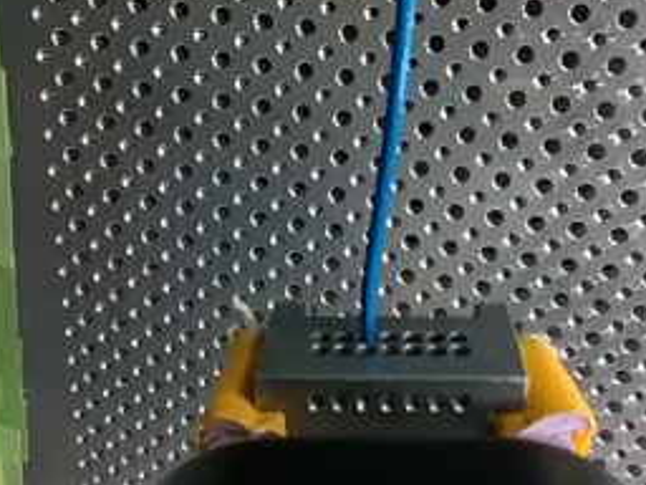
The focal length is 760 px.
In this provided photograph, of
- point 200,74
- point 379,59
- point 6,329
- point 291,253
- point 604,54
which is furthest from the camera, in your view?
point 6,329

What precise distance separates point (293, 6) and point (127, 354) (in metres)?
0.230

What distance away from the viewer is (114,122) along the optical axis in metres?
0.393

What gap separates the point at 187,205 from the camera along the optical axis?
16.11 inches

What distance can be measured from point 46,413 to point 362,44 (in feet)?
1.011

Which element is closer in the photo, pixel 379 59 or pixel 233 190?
pixel 379 59

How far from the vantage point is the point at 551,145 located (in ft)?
1.168

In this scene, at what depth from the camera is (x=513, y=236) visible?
0.379 meters

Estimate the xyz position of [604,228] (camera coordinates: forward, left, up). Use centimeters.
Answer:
(36.1, -13.7, 0.7)

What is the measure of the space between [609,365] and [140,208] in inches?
10.33

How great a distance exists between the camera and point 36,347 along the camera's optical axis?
1.538 feet

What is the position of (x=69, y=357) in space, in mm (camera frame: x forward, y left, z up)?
(467, 151, -69)

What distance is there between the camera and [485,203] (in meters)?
0.370

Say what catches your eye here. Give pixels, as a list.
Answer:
- grey connector [389, 365]
- blue cable [394, 114]

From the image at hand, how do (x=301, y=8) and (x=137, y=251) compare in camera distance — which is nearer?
(x=301, y=8)

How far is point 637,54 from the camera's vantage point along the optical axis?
1.066ft

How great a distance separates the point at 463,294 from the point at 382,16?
0.481ft

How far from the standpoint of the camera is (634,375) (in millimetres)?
392
